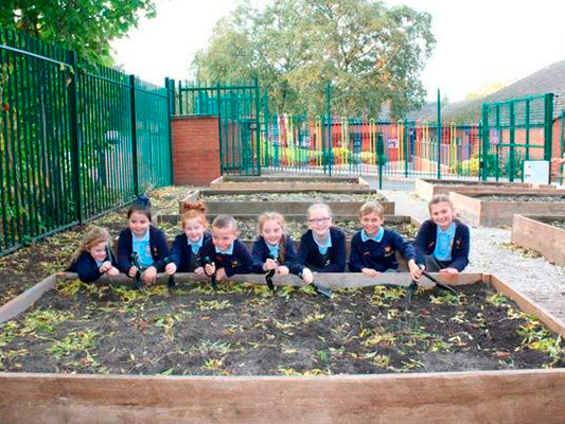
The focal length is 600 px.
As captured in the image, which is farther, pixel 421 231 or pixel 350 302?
pixel 421 231

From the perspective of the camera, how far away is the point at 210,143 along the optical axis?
1673 centimetres

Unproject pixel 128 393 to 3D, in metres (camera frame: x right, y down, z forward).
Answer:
(-0.67, 0.79, 2.61)

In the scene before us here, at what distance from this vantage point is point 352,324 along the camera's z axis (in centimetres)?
386

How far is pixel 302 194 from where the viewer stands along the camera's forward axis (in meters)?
11.1

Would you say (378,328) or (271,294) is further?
(271,294)

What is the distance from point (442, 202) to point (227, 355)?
2532mm

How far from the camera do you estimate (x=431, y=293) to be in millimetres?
4569

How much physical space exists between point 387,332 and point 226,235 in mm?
1523

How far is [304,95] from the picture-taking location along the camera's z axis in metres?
34.1

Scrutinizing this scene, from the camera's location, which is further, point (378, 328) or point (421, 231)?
point (421, 231)

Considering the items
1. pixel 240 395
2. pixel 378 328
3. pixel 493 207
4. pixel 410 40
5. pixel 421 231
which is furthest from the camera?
pixel 410 40

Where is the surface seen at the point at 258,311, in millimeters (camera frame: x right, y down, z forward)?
(-167, 680, 4096)

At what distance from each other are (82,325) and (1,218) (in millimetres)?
3508

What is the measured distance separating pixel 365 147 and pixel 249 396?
3428 centimetres

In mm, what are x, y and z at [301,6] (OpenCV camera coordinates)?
(1121, -12031, 34989)

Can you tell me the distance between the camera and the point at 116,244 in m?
5.80

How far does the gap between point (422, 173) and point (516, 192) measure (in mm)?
12039

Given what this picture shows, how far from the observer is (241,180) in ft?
47.3

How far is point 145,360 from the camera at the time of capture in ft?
10.7

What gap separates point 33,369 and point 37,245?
14.4ft

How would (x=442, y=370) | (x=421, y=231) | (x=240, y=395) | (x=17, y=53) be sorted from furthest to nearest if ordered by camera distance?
(x=17, y=53)
(x=421, y=231)
(x=442, y=370)
(x=240, y=395)

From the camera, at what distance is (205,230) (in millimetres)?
5086
